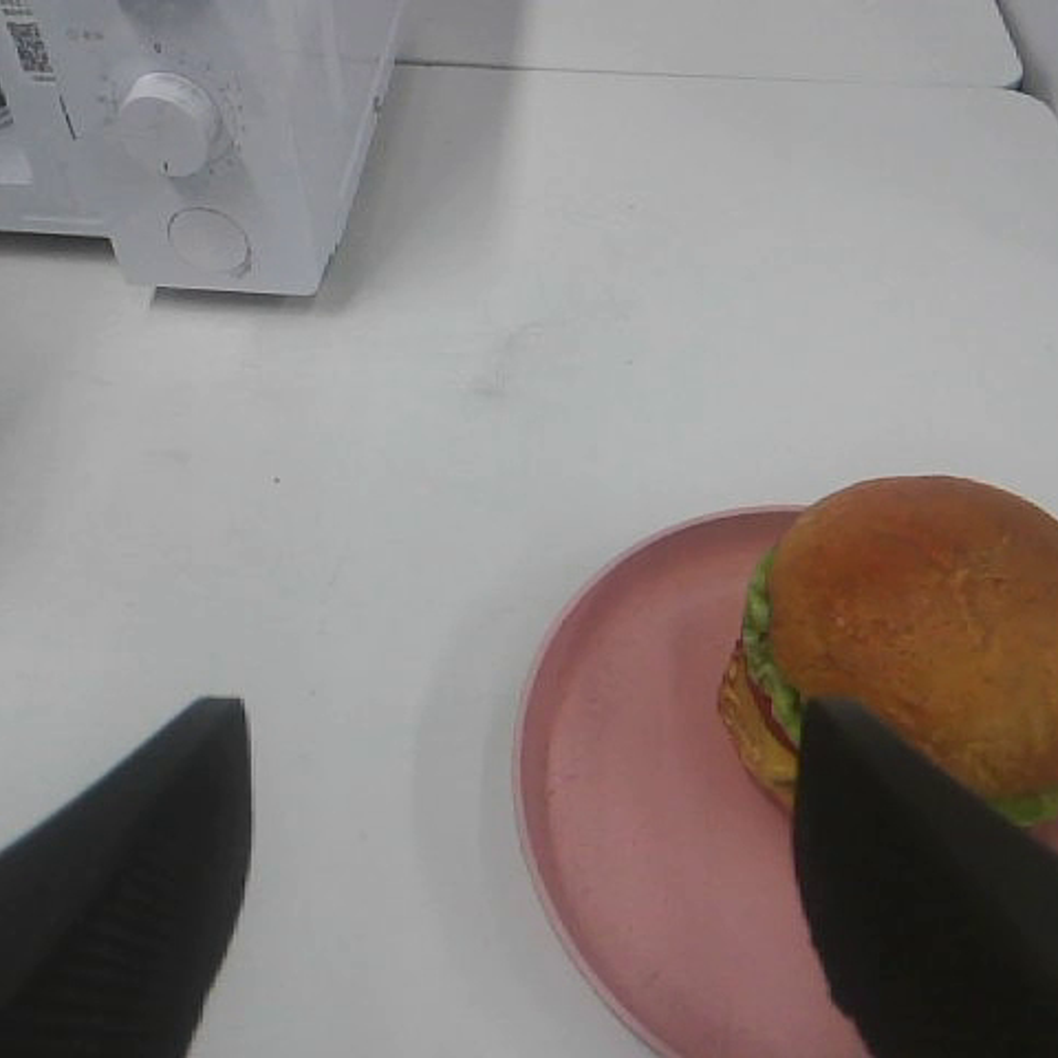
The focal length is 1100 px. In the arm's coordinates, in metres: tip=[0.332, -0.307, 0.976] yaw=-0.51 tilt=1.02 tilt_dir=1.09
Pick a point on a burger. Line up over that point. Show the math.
Burger: pixel (946, 629)
Going straight down, the gripper lands: below the image
Offset right in the image ≈ 0.105 m
Offset up in the image ≈ 0.095 m
Image right, in the arm's axes = (cos(yaw), sin(yaw)) = (cos(-0.51), sin(-0.51)) = (0.873, -0.488)
Image up, in the arm's axes = (-sin(yaw), cos(yaw)) = (0.488, 0.873)
Move = offset right * image right + offset up * image up = 0.105 * (0.873, -0.488) + 0.095 * (0.488, 0.873) = (0.138, 0.032) m
New position = tip + move = (0.332, -0.307) + (0.138, 0.032) = (0.470, -0.275) m
Distance to move = sqrt(0.138^2 + 0.032^2) = 0.142 m
Lined up to begin with (within 0.02 m)? 0.142 >= 0.02, so no
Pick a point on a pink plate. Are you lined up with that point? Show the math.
Pink plate: pixel (638, 838)
Going straight down, the gripper lands: below the image
Offset right in the image ≈ 0.028 m
Offset up in the image ≈ 0.074 m
Image right, in the arm's axes = (cos(yaw), sin(yaw)) = (cos(-0.51), sin(-0.51)) = (0.873, -0.488)
Image up, in the arm's axes = (-sin(yaw), cos(yaw)) = (0.488, 0.873)
Move = offset right * image right + offset up * image up = 0.028 * (0.873, -0.488) + 0.074 * (0.488, 0.873) = (0.061, 0.051) m
New position = tip + move = (0.332, -0.307) + (0.061, 0.051) = (0.393, -0.256) m
Distance to move = sqrt(0.061^2 + 0.051^2) = 0.080 m
Lined up (within 0.02 m)? 0.080 >= 0.02, so no
